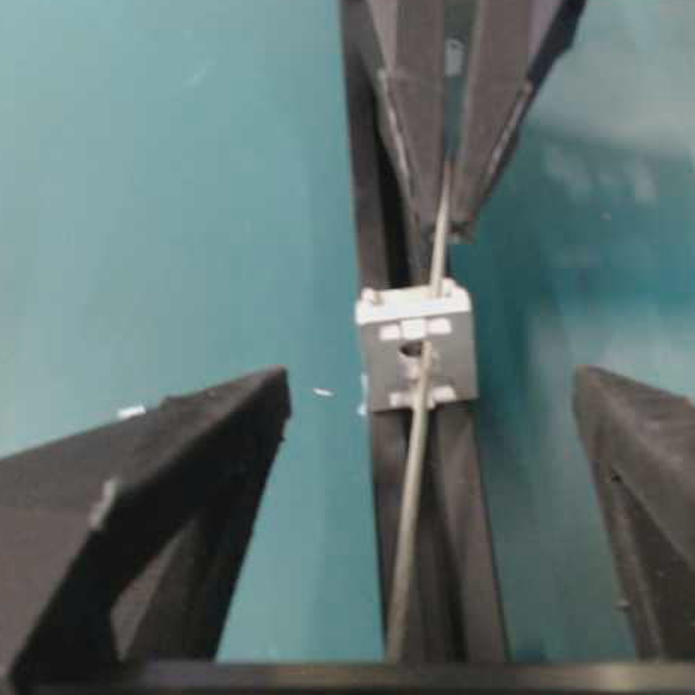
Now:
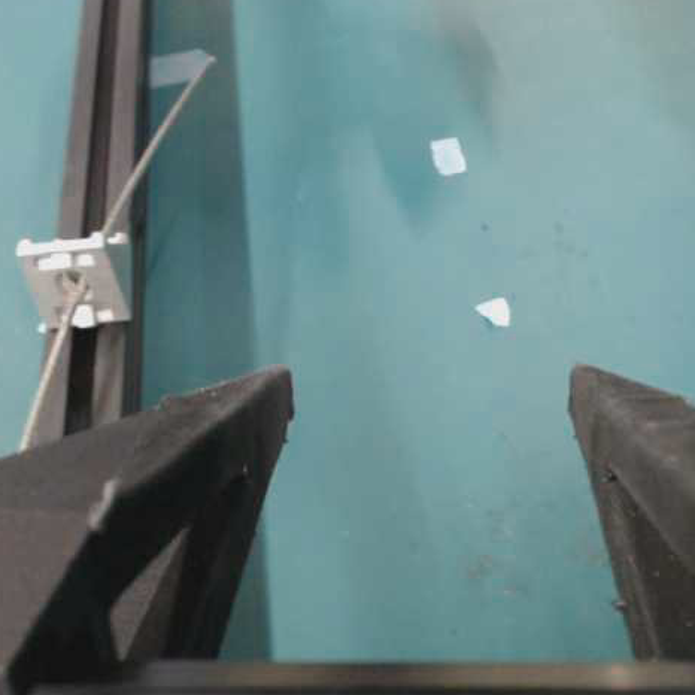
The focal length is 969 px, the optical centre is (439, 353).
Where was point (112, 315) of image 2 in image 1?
[453, 393]
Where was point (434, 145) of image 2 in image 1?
out of view
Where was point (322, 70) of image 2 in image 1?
[605, 61]
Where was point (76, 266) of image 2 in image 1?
[428, 334]
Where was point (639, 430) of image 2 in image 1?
on the gripper
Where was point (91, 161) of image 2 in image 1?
[381, 184]
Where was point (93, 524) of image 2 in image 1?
on the gripper
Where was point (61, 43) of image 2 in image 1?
[292, 40]
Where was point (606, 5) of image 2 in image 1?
out of view
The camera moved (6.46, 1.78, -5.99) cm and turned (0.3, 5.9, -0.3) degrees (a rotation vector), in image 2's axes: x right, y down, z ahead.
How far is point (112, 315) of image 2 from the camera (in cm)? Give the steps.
In image 1: (453, 393)
Lens distortion: small
With the camera's turn undone = (453, 393) rotated by (-0.3, -5.9, 0.3) degrees = (353, 398)
Parallax in x = 353 - 112 = 241 px
Pixels from centre = 353 - 439 = -86 px
Depth = (focal length * move right - pixels from centre * move ahead) / parallax = (969 * 6.46 - (-86) * (-5.99)) / 241 = (6259.74 - 515.14) / 241 = 5744.6 / 241 = 23.8 cm
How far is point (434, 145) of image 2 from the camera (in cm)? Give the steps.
In image 1: out of view, so can't triangulate
Estimated depth: about 34.2 cm
